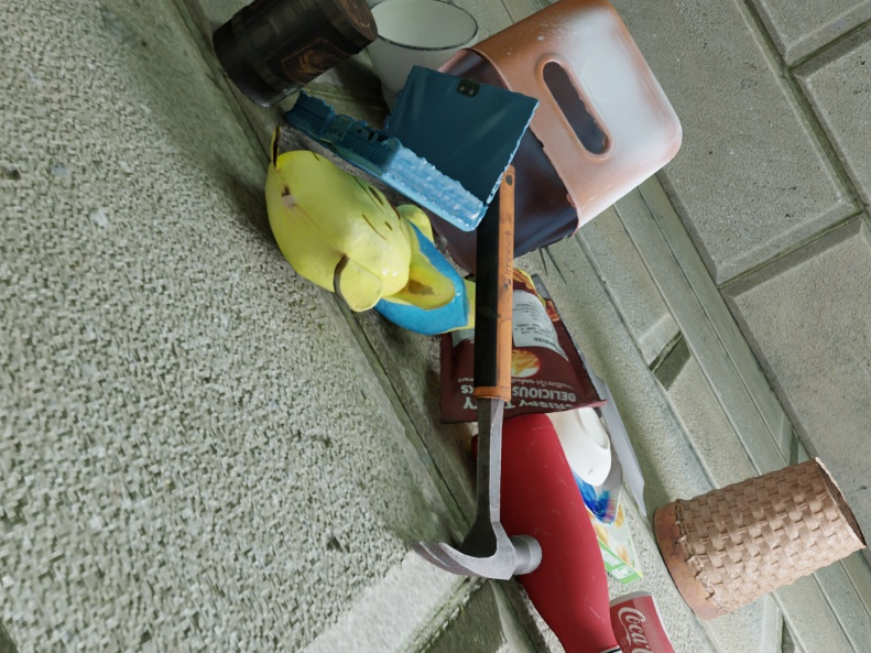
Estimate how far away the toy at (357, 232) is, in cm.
77.4
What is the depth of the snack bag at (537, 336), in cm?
89.6
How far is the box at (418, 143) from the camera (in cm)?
78.8
